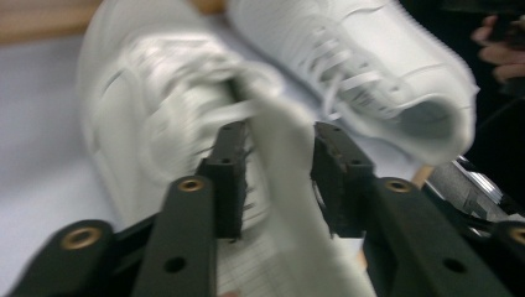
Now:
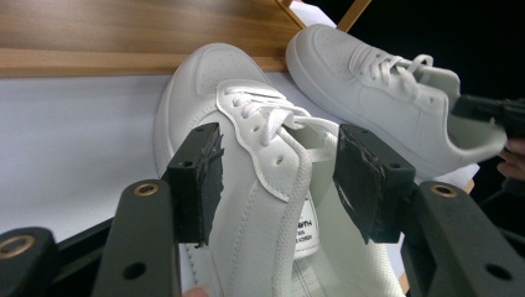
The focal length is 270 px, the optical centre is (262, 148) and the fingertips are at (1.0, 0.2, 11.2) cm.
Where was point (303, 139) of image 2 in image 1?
[237, 89]
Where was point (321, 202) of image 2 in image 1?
[269, 165]
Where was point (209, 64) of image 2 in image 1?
[122, 11]
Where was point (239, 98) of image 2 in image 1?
[148, 49]
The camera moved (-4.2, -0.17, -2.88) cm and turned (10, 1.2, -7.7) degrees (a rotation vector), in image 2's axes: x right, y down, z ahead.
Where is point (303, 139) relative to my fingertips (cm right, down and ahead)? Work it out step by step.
Same point in image 1: (237, 89)
Lens distortion: small
With the camera's turn undone = (237, 89) rotated by (-10, -1.2, 7.7) degrees = (237, 134)
Shift in x = 237 - 303 = -66 px
Pixels from centre = 237 - 262 = -25 px
Depth = (focal length · move right - pixels from centre · move ahead) / shift = (270 · (-4.2) - (-25) · (-2.88)) / (-66) = (-1134 - 72) / (-66) = -1206 / (-66) = 18.3 cm
Right of the camera = (x - centre x) · depth / focal length = (303 - 262) · 18.3 / 270 = 2.8 cm
Down from the camera = (y - centre y) · depth / focal length = (139 - 148) · 18.3 / 270 = -0.6 cm
Offset = (right, down, depth) - fingertips = (2.8, -0.6, 18.3) - (1.0, 0.2, 11.2) = (1.8, -0.8, 7.1) cm
Between the fingers? no
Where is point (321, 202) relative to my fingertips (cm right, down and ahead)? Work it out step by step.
Same point in image 1: (269, 165)
Lens distortion: small
With the camera's turn undone = (269, 165) rotated by (-10, -1.2, 7.7) degrees = (258, 214)
Shift in x = 258 - 321 = -63 px
Pixels from centre = 258 - 262 = -4 px
Depth = (focal length · move right - pixels from centre · move ahead) / shift = (270 · (-4.2) - (-4) · (-2.88)) / (-63) = (-1134 - 11.52) / (-63) = -1145.52 / (-63) = 18.2 cm
Right of the camera = (x - centre x) · depth / focal length = (321 - 262) · 18.2 / 270 = 4.0 cm
Down from the camera = (y - centre y) · depth / focal length = (202 - 148) · 18.2 / 270 = 3.6 cm
Offset = (right, down, depth) - fingertips = (4.0, 3.6, 18.2) - (1.0, 0.2, 11.2) = (3.0, 3.4, 7.0) cm
Between the fingers? no
